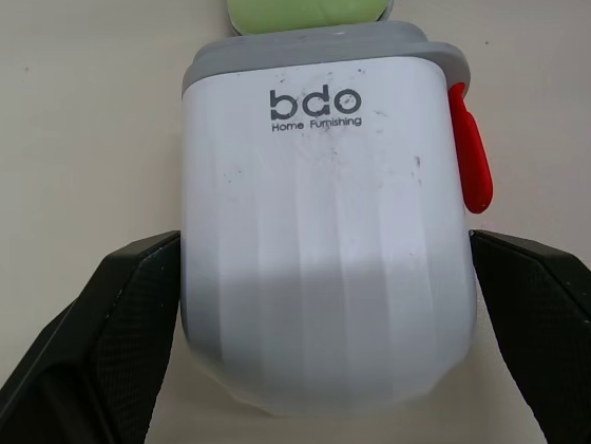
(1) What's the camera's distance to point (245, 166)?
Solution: 8.6 centimetres
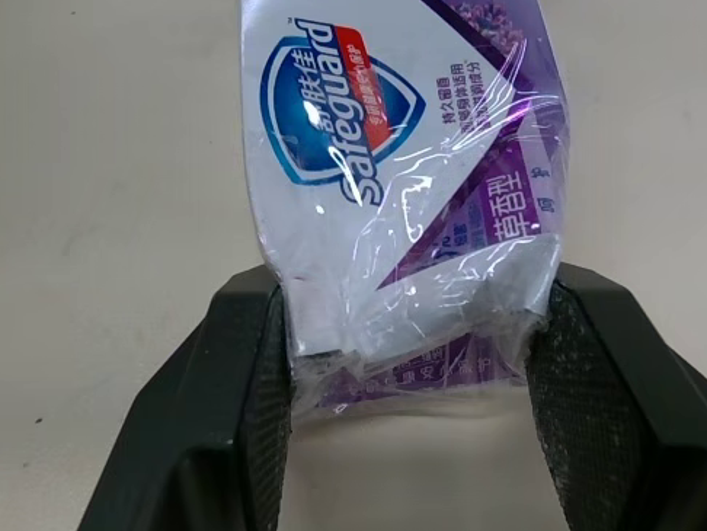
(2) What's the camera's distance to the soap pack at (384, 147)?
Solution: 9.2 centimetres
